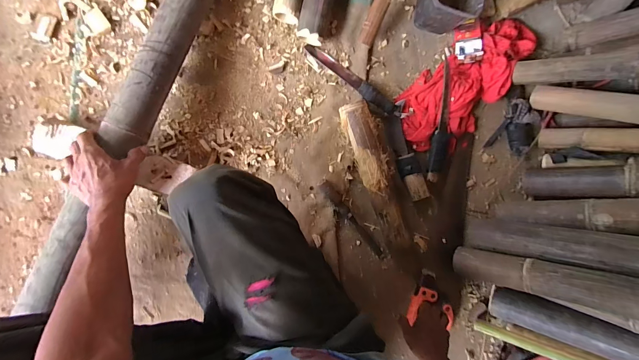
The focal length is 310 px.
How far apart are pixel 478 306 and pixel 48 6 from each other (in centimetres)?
117.6

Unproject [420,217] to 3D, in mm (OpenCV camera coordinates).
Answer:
(252, 94, 779)

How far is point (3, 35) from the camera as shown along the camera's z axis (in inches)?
24.48

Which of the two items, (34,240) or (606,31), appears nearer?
(34,240)

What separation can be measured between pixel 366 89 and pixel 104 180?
55.3 centimetres

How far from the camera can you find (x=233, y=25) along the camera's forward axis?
694 millimetres

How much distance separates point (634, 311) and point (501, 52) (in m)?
0.57

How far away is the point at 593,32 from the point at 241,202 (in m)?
0.91

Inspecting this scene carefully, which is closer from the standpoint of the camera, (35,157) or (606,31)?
(35,157)

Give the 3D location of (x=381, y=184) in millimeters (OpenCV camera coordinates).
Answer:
(138, 10, 696)

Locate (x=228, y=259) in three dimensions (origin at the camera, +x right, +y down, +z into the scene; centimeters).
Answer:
(-12.1, 10.6, 41.4)

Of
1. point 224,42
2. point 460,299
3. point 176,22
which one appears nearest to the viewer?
point 176,22

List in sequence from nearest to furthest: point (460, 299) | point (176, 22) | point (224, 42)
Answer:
point (176, 22) → point (224, 42) → point (460, 299)

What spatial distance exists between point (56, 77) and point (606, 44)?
1.23 m

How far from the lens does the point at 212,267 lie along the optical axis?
42.7 cm

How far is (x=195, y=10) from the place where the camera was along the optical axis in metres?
0.61

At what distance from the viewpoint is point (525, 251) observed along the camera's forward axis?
670 mm

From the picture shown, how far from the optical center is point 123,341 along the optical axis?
35.1cm

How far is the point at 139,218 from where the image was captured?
0.67 m

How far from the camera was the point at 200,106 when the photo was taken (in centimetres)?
68.8

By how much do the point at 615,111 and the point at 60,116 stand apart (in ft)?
3.92

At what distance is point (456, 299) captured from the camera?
0.79 meters
